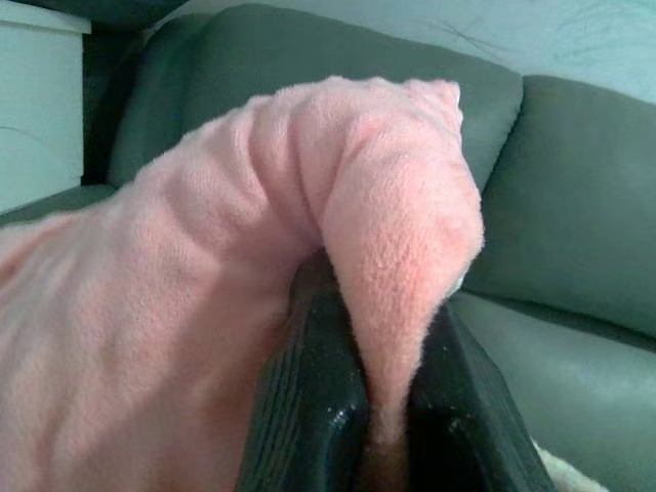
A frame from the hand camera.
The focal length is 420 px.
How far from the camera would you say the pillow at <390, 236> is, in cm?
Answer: 6.3 cm.
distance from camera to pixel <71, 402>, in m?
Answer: 0.080 m.
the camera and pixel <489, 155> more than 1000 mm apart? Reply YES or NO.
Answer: NO.
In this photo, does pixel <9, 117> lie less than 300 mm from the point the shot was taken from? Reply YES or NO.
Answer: NO.
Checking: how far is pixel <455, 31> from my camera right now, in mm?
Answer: 827 mm.
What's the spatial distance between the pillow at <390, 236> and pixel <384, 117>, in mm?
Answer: 36 mm.
